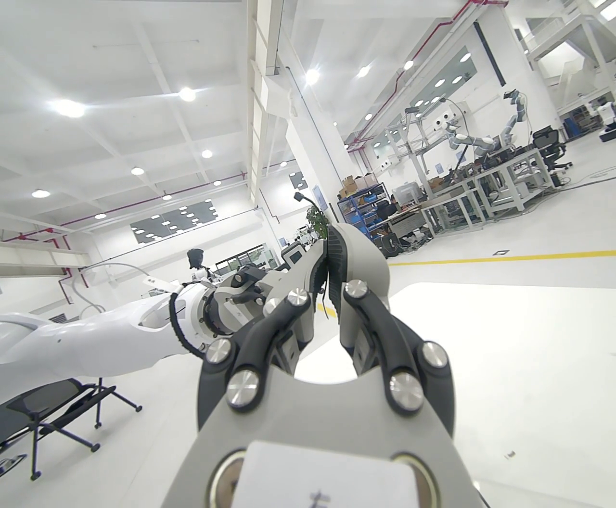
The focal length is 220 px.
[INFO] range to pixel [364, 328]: 0.081 m.
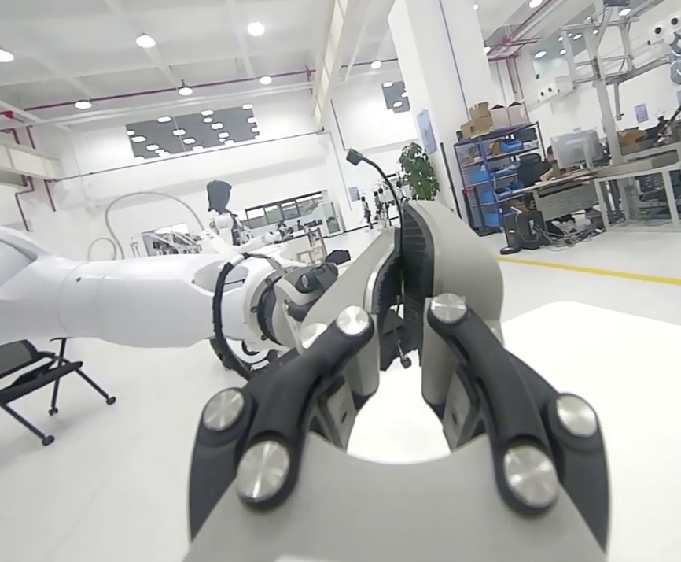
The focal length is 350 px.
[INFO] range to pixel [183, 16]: 5.079 m.
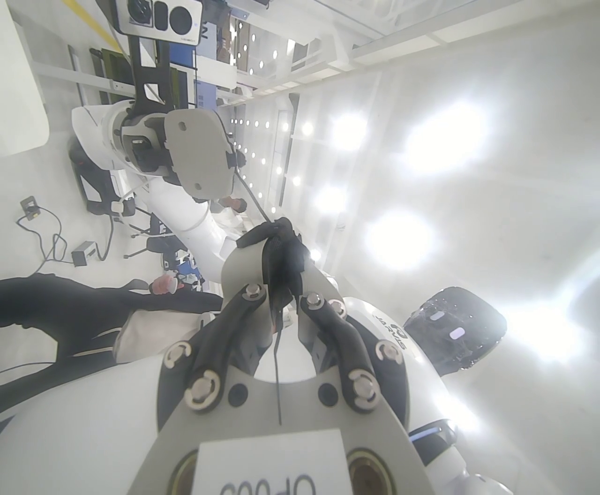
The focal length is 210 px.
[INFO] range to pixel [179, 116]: 0.136 m.
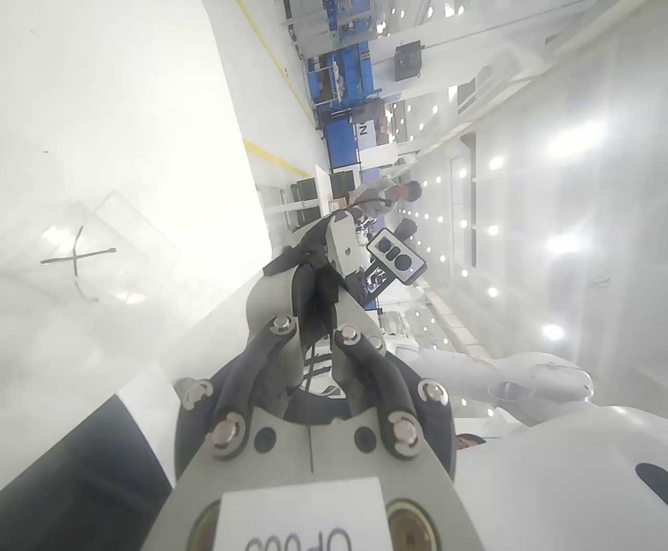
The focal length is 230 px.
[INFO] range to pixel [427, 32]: 4.249 m.
